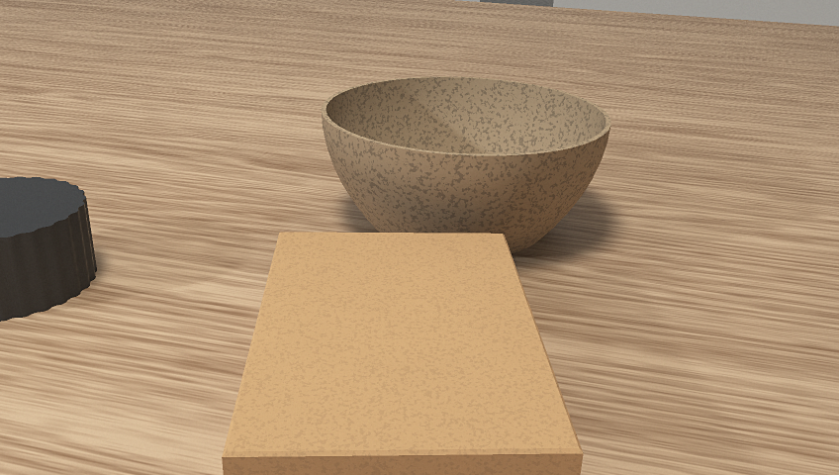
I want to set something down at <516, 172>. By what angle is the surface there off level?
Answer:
84°
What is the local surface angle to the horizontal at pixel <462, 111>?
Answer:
74°
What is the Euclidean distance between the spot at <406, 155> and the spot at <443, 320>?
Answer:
7.7 cm
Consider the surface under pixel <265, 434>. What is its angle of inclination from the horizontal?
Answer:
0°
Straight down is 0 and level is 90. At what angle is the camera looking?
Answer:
66°
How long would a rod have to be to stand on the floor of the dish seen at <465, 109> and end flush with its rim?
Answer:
4.6 cm
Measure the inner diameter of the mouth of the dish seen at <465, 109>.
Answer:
11.1 cm
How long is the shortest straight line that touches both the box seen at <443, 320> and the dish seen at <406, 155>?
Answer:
1.3 cm
